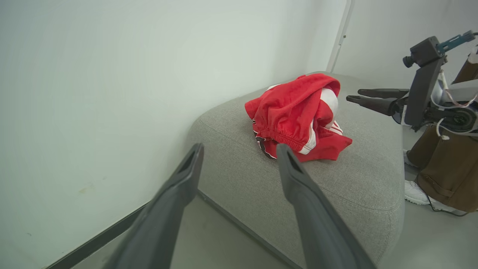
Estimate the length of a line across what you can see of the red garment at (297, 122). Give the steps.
Actual size ≈ 15.7 cm
Edge pixels: (289, 82), (306, 160)
Size in pixels = √((306 − 289)² + (160 − 82)²) = 80 px
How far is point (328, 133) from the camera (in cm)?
36.3
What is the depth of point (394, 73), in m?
1.019
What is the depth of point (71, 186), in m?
0.375
